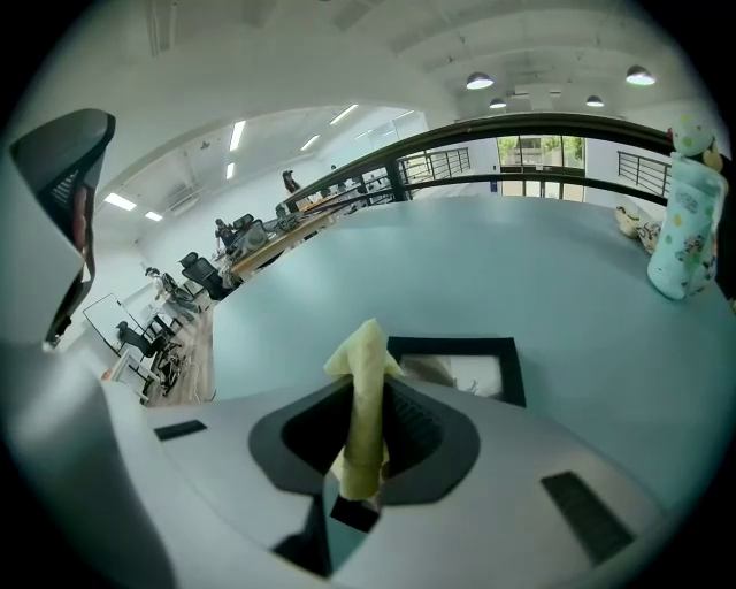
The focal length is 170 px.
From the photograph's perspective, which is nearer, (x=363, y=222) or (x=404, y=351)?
(x=404, y=351)

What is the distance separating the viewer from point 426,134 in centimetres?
59.1

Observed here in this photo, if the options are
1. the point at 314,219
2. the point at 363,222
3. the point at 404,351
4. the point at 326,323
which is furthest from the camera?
the point at 314,219

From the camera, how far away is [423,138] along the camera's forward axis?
606 mm

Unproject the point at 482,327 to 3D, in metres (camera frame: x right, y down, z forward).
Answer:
(0.108, 0.040, 0.142)

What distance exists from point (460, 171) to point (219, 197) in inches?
313.19

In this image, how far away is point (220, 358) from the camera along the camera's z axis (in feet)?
0.750

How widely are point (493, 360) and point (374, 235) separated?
0.391m

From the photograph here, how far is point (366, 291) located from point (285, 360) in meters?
0.143

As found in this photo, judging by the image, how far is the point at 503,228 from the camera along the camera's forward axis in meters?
0.270

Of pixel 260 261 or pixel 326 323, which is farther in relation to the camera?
pixel 260 261

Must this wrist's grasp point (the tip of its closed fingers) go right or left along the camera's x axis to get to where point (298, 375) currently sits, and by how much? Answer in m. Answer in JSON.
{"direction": "left", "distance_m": 0.069}

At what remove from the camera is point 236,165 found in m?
3.797

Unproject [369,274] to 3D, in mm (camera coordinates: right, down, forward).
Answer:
(2, -18, 286)

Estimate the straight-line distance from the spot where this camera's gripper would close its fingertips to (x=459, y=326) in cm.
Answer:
10.8

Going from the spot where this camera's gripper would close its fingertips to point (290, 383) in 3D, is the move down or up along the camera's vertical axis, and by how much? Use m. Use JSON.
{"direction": "down", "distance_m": 0.053}

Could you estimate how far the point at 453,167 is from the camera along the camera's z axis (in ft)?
15.374

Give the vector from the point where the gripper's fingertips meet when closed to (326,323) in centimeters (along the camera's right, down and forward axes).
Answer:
(-5.0, -0.1, 11.4)

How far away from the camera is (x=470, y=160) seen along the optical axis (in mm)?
4788

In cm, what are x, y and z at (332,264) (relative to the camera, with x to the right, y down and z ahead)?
(-8.0, -4.7, 37.3)

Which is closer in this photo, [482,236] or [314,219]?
[482,236]

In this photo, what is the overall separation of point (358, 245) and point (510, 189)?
7.794 m

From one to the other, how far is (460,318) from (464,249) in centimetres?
14.8

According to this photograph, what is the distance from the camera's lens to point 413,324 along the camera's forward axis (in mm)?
174

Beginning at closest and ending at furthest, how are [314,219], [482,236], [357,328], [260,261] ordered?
[357,328] < [482,236] < [260,261] < [314,219]

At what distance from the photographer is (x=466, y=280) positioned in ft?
0.654

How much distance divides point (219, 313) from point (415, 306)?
524mm
